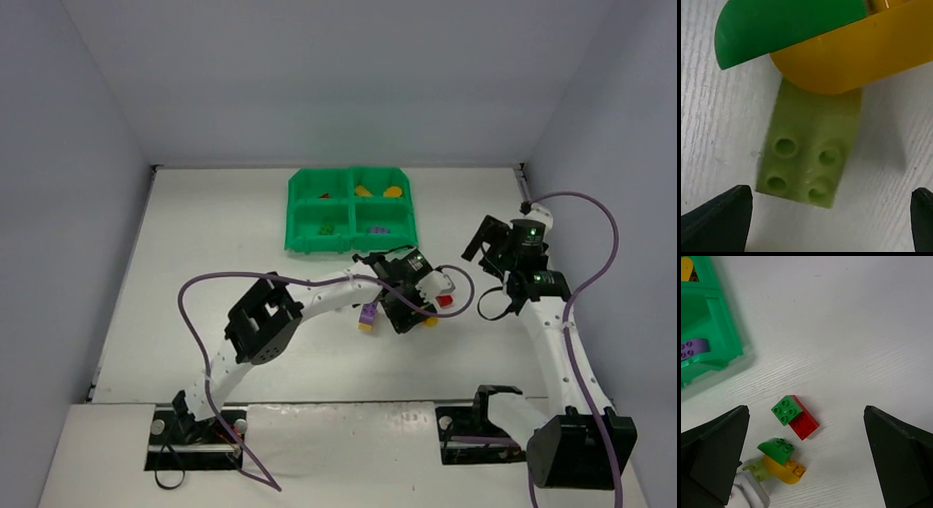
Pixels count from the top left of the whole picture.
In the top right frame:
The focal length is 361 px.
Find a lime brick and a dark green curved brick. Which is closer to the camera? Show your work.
Lime brick: at (811, 143), depth: about 13.1 cm
Dark green curved brick: at (792, 5), depth: about 10.0 cm
Compare the depths: 10.0 < 13.1
Closer: dark green curved brick
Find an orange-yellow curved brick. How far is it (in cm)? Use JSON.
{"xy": [892, 38], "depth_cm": 10.5}
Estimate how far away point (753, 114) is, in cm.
14.6
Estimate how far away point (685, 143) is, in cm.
14.9
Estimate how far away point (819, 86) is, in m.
0.112
